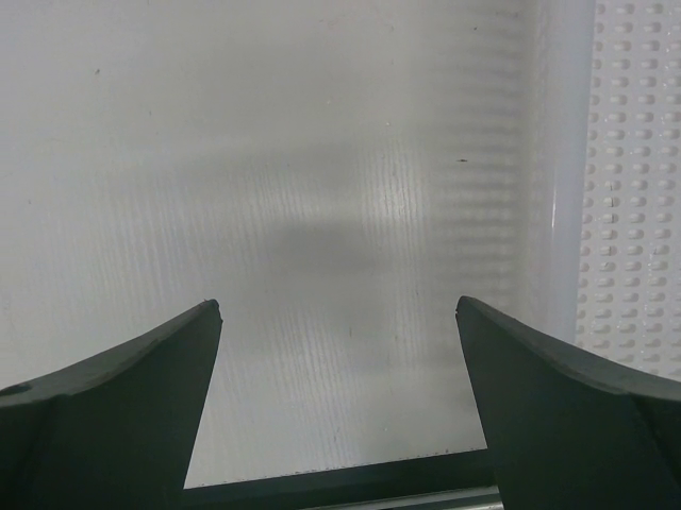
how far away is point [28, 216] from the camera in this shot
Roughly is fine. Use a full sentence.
In this image, the depth of point [28, 216] is roughly 239 millimetres.
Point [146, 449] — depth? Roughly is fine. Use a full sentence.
The distance from the camera to point [146, 449] comes out to 93 millimetres.
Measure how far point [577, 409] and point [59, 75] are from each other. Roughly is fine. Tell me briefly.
The distance from point [577, 409] to point [59, 75] is 286 millimetres.
